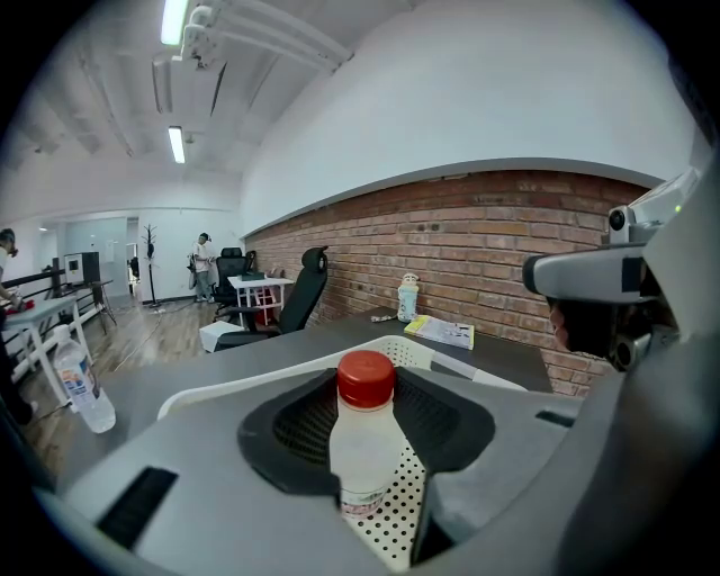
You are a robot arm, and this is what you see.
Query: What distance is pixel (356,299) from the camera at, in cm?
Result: Depth: 114.7 centimetres.
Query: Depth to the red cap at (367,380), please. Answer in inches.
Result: Approximately 3.8 inches.
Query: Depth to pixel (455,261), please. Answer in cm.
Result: 70.0 centimetres or so.
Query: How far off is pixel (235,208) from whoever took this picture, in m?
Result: Pixel (235,208) sits about 3.486 metres away.
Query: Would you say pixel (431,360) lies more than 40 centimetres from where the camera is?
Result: No.
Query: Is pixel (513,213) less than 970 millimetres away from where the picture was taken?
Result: Yes.
